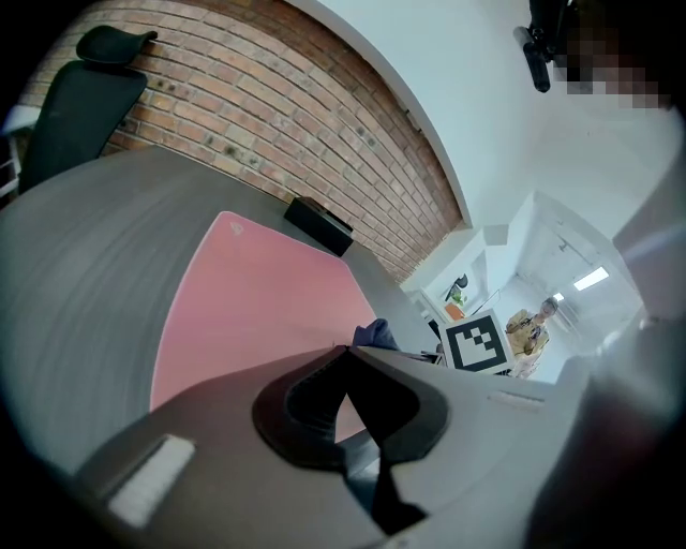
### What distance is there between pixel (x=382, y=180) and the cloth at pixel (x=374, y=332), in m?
0.775 m

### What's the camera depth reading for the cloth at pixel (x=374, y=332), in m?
0.240 m

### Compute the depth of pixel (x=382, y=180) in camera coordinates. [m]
0.753 m

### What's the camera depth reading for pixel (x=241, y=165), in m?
0.488 m

